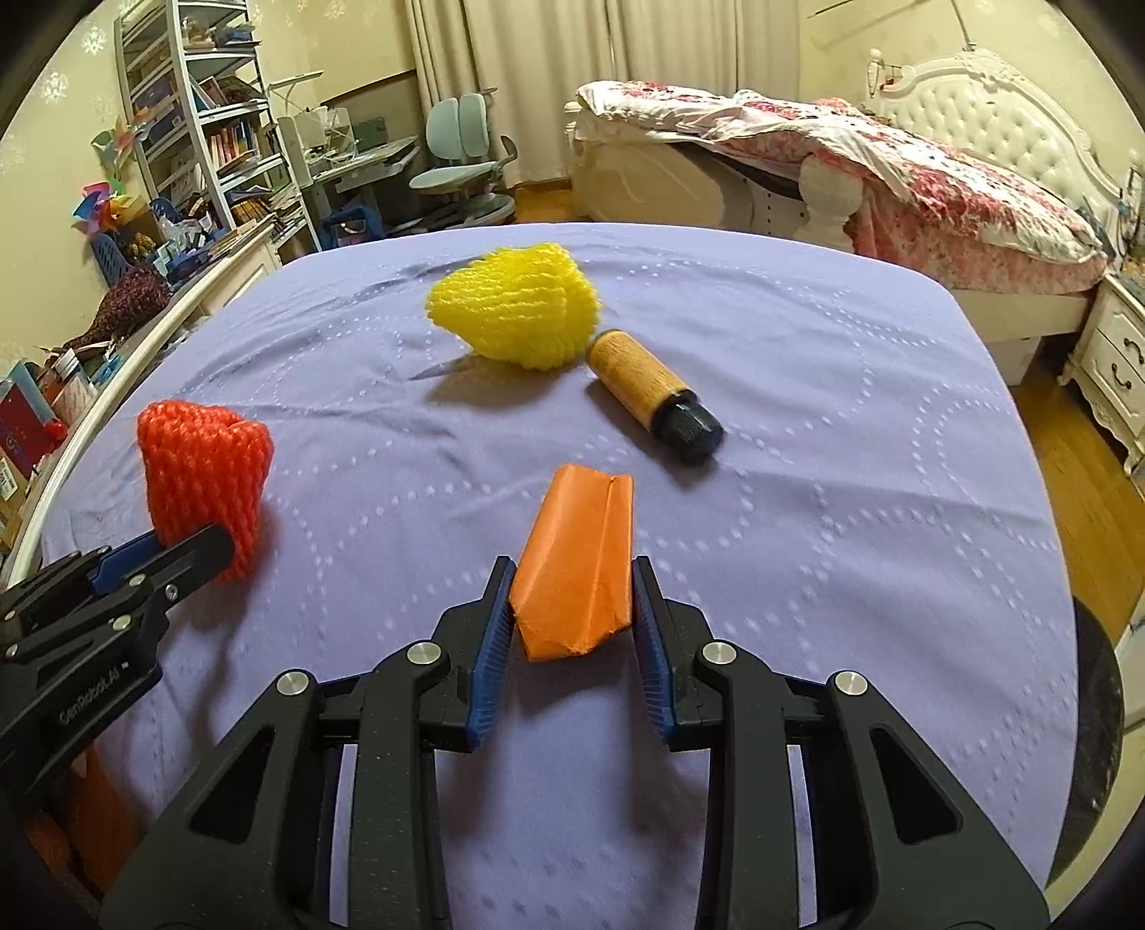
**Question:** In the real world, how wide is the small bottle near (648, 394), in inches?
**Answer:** 0.9 inches

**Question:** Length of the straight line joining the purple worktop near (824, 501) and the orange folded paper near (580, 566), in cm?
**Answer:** 9.5 centimeters

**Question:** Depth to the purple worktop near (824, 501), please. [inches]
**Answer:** 5.6 inches

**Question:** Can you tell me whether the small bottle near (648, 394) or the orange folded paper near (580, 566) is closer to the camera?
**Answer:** the orange folded paper

